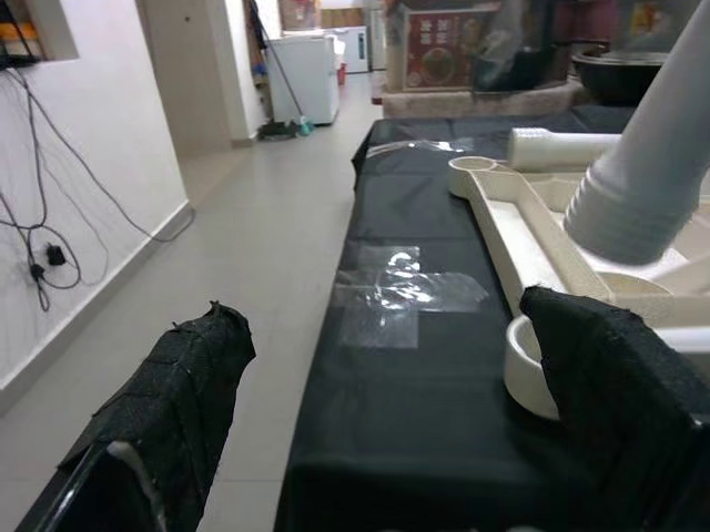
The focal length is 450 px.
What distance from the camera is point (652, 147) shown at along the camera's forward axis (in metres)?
0.191

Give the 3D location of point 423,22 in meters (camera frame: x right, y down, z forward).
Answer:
(0.149, -0.589, 1.076)

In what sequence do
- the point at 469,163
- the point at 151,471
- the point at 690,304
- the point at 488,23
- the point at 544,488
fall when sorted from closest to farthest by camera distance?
the point at 151,471
the point at 544,488
the point at 690,304
the point at 469,163
the point at 488,23

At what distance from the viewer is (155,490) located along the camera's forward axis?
0.065 meters

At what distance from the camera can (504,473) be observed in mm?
209

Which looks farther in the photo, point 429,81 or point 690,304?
point 429,81

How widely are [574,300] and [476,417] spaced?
165 mm

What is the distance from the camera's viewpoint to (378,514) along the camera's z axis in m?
0.207

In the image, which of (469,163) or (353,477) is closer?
(353,477)

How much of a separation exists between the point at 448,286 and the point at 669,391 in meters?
0.287

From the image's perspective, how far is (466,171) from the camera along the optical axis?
495 mm

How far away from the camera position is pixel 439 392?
0.831 ft

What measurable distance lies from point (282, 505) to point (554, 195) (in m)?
0.381

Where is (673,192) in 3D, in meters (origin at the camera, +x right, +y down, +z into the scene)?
(0.134, -0.033, 0.194)

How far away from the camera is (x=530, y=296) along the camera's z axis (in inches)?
4.18

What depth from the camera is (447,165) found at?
0.608 meters

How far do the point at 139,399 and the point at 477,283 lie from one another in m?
0.311

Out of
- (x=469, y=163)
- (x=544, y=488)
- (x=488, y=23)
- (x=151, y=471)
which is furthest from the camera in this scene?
(x=488, y=23)

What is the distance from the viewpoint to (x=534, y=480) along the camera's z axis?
20.5cm

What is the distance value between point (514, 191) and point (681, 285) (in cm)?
22.1

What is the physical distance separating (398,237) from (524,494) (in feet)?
0.865

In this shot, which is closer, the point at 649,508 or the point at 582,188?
the point at 649,508

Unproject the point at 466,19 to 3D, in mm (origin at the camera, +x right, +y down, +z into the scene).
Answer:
(250, -590, 1062)
